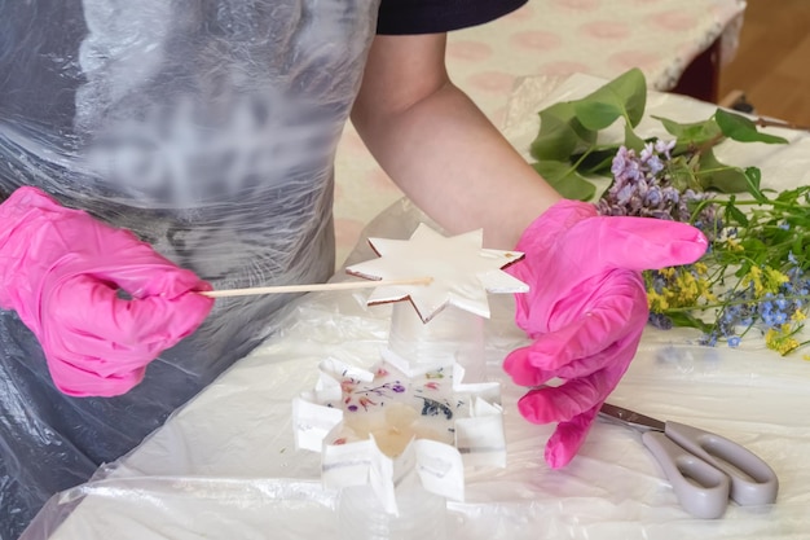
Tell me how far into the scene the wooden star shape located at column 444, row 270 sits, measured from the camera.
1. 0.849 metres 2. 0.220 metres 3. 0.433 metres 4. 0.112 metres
1
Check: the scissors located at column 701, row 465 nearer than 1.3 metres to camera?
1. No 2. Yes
2
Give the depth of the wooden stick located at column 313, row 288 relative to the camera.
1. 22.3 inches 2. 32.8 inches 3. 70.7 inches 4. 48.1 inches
2
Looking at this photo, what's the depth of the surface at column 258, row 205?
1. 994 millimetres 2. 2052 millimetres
1
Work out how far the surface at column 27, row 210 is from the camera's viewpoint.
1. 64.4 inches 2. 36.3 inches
2
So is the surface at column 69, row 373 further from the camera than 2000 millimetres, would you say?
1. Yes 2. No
2
